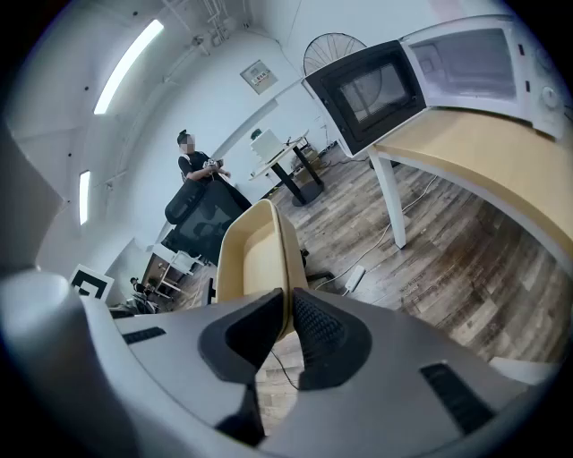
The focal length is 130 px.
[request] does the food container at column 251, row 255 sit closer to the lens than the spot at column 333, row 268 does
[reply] Yes
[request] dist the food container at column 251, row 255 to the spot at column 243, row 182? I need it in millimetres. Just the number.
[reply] 2956
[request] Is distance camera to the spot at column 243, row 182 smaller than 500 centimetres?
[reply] Yes
